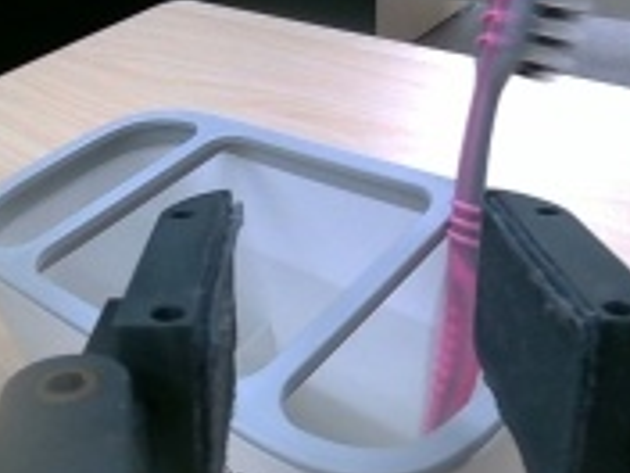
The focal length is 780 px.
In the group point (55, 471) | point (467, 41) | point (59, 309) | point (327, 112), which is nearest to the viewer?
point (55, 471)

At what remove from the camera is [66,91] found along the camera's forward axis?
55.4cm

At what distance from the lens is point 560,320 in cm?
7.7

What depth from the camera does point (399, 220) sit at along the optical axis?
0.618 feet

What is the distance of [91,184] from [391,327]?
0.10 m

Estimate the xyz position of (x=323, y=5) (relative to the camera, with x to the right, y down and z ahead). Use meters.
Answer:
(0.016, -0.424, 1.412)

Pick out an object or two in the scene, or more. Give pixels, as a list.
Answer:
- grey multi-compartment holder (123, 163)
- pink toothbrush (481, 170)

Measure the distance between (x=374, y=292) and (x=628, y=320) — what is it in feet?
0.26

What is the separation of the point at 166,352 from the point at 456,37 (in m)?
2.22

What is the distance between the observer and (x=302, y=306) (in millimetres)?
240

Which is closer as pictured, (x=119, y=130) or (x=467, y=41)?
(x=119, y=130)

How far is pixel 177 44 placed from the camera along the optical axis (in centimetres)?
59.4

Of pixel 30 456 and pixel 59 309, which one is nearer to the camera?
pixel 30 456

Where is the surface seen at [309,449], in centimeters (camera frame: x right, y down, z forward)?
(-0.1, 3.3, 12.2)

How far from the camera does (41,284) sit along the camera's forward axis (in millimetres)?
170

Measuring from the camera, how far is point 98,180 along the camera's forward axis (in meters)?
0.23

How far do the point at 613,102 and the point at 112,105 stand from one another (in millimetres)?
313

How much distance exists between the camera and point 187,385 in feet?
0.24
